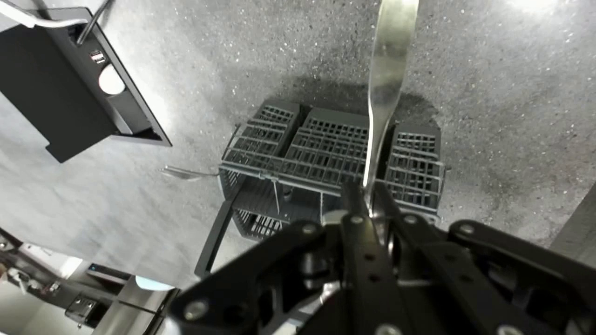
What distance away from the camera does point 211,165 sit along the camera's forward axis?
577 mm

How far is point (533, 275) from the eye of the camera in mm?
101

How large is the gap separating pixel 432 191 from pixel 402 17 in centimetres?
20.5

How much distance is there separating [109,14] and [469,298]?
46.6cm

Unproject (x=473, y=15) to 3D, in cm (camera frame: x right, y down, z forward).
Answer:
(14.0, -12.3, 27.6)

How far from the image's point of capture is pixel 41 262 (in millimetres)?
2974

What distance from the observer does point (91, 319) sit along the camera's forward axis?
3.189m

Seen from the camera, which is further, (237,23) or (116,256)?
(116,256)

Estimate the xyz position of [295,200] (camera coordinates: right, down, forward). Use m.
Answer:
(-0.006, 0.039, 0.401)

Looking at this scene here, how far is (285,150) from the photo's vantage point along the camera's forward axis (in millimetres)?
374

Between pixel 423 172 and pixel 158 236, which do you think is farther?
pixel 158 236

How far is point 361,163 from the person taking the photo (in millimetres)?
345

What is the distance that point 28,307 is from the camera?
11.860 ft

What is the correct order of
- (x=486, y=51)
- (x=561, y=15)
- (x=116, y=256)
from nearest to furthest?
(x=561, y=15) < (x=486, y=51) < (x=116, y=256)

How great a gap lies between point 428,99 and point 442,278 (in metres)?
0.289

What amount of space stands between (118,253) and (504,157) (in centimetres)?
123.4

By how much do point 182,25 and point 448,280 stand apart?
383 millimetres

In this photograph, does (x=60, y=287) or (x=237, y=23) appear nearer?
(x=237, y=23)

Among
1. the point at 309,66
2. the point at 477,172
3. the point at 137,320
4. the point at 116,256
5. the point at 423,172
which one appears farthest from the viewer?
the point at 137,320

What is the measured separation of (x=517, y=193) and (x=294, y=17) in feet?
1.049

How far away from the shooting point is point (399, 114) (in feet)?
1.223

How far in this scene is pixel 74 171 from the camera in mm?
796

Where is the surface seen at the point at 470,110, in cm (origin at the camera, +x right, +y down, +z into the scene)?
(16.9, -5.8, 34.0)
